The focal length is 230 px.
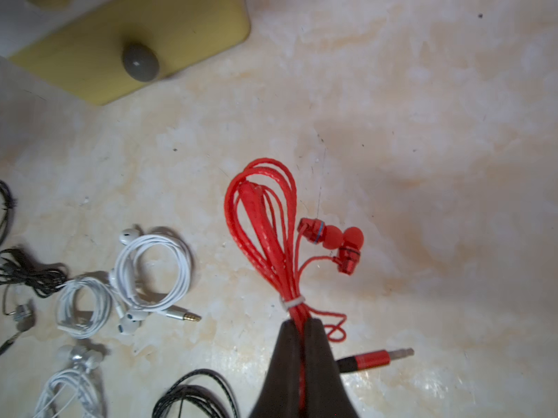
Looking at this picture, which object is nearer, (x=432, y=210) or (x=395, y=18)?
(x=432, y=210)

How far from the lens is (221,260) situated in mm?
213

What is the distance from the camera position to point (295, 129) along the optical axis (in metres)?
0.208

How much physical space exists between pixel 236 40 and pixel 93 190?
0.212 meters

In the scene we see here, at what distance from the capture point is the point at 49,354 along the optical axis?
25.7 cm

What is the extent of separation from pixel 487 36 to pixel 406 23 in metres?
0.063

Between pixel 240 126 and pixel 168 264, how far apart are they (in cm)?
13.8

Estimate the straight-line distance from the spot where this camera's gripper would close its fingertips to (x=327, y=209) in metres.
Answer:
0.111

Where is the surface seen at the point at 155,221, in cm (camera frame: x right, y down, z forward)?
(-11.9, 1.1, 24.1)

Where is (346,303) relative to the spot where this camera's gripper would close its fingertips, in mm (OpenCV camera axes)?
(43, 18, 81)

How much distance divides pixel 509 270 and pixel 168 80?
34.1cm

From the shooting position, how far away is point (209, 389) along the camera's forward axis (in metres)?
0.199

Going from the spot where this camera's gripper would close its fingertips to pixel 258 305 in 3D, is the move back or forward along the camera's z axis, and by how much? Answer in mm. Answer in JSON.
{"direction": "forward", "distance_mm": 102}

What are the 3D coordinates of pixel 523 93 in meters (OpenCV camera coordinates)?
(0.181, -0.080, 0.156)

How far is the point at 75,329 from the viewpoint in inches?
8.98

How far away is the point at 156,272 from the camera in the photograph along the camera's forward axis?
0.764 feet

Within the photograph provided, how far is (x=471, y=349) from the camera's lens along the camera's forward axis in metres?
0.147

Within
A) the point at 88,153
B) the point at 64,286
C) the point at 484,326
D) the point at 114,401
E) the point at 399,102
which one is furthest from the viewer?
the point at 88,153

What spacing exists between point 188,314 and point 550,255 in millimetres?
276

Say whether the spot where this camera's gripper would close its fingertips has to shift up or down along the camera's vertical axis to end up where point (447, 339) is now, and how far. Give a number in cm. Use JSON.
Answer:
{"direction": "down", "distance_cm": 3.5}

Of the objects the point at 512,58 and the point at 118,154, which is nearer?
the point at 512,58

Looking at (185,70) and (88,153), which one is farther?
(88,153)

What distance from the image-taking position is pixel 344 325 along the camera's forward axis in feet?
0.571

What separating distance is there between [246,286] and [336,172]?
0.388 feet

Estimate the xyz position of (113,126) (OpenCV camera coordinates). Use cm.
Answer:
(-18.2, -8.5, 27.7)

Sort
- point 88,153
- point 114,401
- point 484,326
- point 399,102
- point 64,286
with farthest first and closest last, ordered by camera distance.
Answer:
point 88,153 → point 64,286 → point 114,401 → point 399,102 → point 484,326

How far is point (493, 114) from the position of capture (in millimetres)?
160
